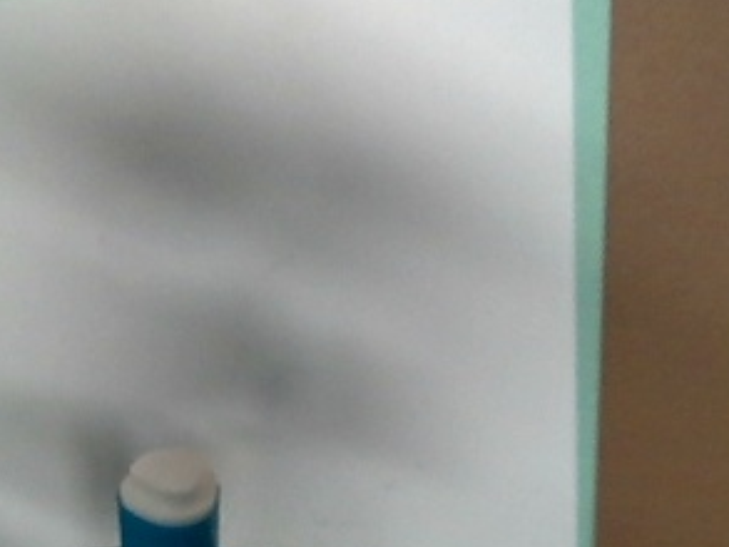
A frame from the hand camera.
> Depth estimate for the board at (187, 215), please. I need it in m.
around 0.249 m
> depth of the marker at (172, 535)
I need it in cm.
around 14.4 cm
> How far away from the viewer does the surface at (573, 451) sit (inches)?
around 10.9 in
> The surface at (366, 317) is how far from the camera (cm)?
around 26.1 cm
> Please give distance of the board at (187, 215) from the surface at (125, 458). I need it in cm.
around 7.2 cm
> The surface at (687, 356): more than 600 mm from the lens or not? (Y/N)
N
